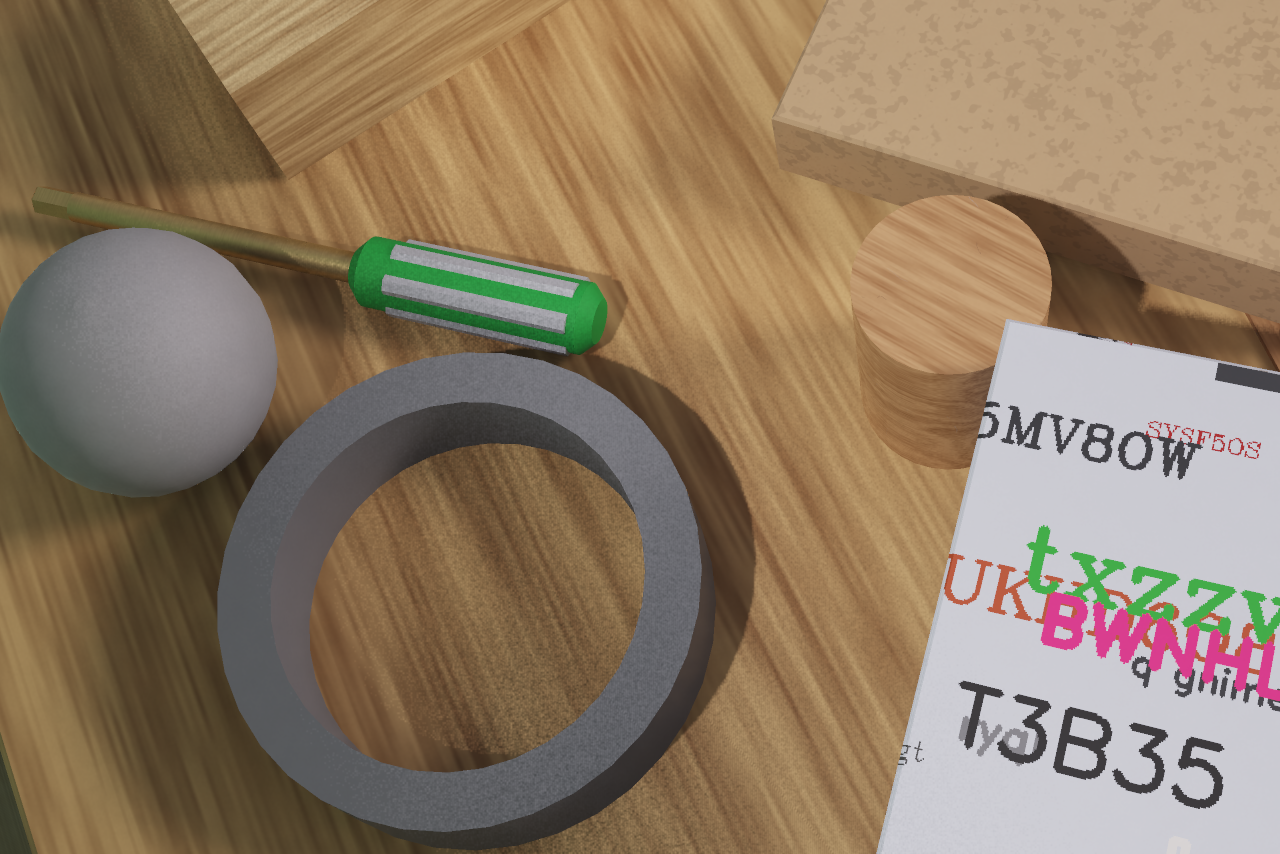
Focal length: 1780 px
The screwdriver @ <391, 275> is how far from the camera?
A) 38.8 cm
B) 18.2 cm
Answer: A
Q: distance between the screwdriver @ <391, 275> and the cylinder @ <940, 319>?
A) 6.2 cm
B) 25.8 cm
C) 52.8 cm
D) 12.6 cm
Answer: D
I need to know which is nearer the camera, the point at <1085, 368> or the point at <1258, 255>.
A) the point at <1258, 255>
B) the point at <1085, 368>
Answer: B
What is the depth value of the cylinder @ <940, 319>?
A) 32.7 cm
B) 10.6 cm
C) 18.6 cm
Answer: A
